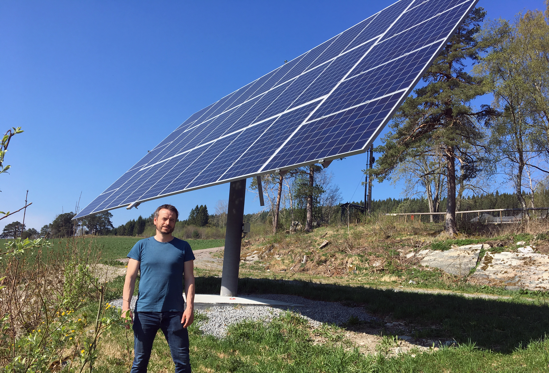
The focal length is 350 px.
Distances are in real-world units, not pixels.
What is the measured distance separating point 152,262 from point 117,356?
2699 mm

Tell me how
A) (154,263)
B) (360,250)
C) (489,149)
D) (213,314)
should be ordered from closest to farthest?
(154,263) < (213,314) < (360,250) < (489,149)

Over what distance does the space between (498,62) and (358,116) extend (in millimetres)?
25437

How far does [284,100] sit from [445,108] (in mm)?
14842

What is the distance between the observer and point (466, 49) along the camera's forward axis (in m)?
21.9

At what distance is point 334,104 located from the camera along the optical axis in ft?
23.1

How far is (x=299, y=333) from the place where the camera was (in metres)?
6.24

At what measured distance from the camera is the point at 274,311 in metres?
7.51

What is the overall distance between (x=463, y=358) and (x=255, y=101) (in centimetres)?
995

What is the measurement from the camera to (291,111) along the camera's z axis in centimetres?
839

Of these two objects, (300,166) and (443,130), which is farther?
(443,130)

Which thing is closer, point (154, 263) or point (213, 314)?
point (154, 263)

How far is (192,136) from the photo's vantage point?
44.5ft

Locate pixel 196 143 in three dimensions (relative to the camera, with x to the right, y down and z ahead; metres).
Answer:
(-2.65, -1.44, 11.87)

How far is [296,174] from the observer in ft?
122

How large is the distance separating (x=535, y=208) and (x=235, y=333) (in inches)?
868

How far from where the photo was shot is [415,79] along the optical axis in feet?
18.9

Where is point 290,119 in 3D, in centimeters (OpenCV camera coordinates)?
(37, -152, 791)

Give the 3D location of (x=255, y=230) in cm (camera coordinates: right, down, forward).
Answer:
(-219, 499, 3953)

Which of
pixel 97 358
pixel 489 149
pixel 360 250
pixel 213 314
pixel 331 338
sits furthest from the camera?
pixel 489 149

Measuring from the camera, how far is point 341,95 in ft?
24.1

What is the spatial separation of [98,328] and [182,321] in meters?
1.08
